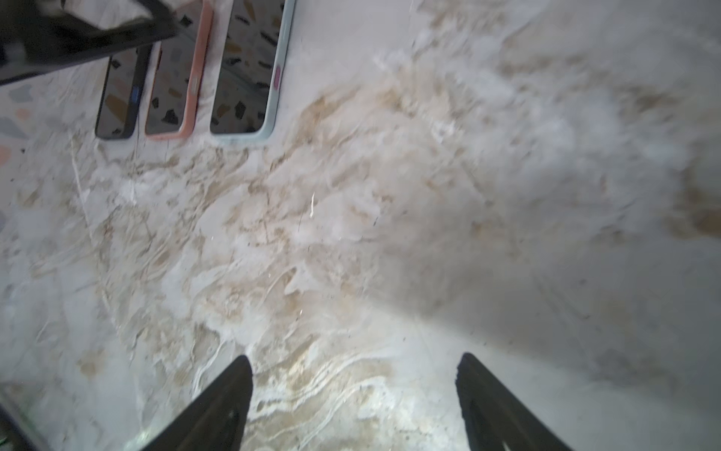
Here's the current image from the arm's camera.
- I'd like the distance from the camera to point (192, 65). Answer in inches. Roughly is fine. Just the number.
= 11
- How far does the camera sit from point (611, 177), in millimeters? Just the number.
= 132
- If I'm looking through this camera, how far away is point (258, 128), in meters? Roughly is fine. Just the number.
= 0.22
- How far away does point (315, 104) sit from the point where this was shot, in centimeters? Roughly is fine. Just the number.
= 21
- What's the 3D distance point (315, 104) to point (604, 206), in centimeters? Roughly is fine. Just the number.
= 20
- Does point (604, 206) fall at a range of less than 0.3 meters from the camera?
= Yes
